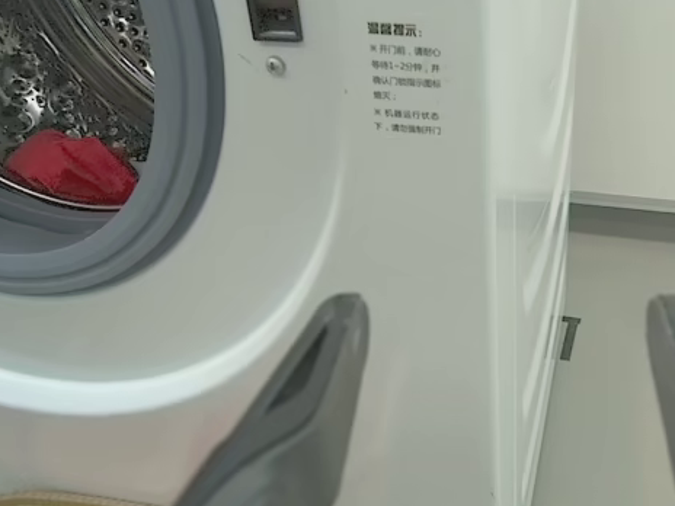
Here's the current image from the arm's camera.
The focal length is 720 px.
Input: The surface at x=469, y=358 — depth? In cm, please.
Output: 35.4
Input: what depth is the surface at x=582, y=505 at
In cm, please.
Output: 61.8
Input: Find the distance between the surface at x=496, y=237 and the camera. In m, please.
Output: 0.319
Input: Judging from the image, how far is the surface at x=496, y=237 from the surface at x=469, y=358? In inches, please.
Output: 2.8
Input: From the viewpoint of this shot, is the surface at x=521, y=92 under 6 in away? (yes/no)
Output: no
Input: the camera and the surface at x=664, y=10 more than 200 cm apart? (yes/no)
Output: no
